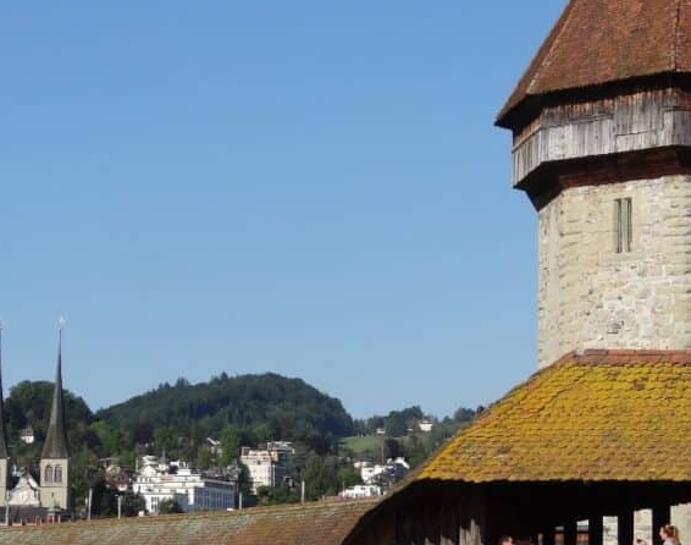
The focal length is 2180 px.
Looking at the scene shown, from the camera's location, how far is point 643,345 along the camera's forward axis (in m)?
36.5

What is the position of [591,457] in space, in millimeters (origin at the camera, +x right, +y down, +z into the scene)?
(2397, 1803, 21137)

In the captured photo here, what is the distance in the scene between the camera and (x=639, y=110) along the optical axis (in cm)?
3671

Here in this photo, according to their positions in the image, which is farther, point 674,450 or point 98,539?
point 98,539

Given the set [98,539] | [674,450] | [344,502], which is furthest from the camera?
[98,539]

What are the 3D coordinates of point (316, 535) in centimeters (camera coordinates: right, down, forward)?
(-68, 628, 5191)

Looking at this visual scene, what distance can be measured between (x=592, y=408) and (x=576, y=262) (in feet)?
51.2

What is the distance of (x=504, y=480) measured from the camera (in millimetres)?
20908

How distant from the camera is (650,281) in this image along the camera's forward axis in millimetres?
36564

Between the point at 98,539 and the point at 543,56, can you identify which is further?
the point at 98,539

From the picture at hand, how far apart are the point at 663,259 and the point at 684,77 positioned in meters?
3.07

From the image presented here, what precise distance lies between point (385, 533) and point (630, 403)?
1509cm

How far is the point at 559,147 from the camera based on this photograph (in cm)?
3771

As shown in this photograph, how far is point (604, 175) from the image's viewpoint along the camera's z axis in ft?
123

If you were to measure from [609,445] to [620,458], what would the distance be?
0.37 m

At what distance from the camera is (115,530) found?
62842 millimetres

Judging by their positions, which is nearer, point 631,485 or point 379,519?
point 631,485

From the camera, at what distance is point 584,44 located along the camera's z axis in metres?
38.3

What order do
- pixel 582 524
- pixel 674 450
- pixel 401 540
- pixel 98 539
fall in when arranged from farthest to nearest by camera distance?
pixel 98 539, pixel 582 524, pixel 401 540, pixel 674 450

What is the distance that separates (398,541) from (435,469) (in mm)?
11361

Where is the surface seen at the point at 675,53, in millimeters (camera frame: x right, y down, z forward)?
(5545, -3680, 36420)

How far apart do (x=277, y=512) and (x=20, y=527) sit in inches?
651

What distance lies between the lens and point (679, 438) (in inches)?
843
